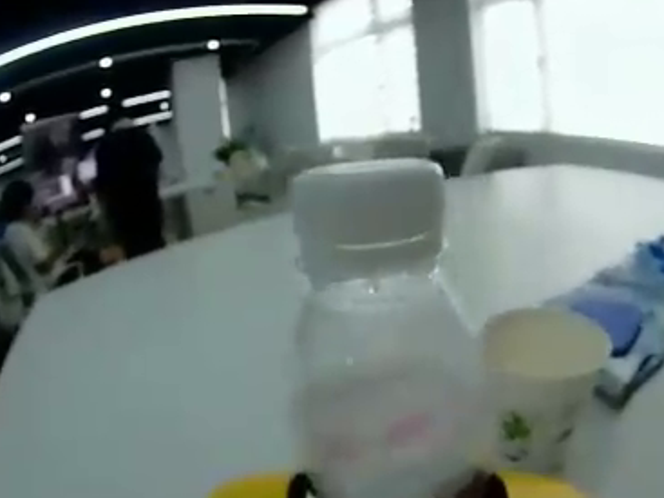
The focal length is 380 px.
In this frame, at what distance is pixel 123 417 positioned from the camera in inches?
10.99

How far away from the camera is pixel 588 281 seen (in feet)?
1.229

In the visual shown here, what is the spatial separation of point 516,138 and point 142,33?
177.62 inches

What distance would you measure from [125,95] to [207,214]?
394.9 cm

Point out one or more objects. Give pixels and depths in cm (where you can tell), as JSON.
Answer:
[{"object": "clear plastic bottle", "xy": [382, 377]}, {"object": "paper cup", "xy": [541, 381], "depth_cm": 14.4}, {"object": "white table", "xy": [161, 393], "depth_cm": 30.7}]

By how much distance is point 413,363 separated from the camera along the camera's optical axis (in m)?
0.079

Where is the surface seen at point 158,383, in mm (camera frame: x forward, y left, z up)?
(326, 171, -119)

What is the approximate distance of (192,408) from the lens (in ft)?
0.926

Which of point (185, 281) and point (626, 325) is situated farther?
point (185, 281)

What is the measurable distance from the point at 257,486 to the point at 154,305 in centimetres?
50.4

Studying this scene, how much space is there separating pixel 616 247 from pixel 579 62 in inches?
86.82

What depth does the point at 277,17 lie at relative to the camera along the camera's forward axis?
4798 millimetres

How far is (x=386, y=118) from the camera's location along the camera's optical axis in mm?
3678

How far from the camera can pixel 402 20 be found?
10.260 ft

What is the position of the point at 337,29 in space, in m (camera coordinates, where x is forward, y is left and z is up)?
(3.923, 0.036, 2.541)

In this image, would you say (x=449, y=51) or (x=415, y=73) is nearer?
(x=449, y=51)

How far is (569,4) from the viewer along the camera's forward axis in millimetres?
1834

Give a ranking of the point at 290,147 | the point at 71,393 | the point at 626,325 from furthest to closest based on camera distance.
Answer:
the point at 290,147 → the point at 71,393 → the point at 626,325
